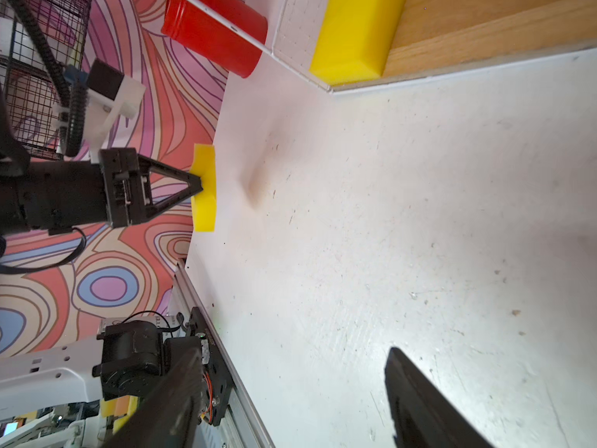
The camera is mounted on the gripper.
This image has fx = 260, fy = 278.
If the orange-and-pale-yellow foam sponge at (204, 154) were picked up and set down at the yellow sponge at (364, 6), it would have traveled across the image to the right.
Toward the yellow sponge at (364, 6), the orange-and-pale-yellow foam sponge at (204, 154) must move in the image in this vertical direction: up.
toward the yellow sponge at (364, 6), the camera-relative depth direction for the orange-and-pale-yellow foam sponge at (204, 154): closer
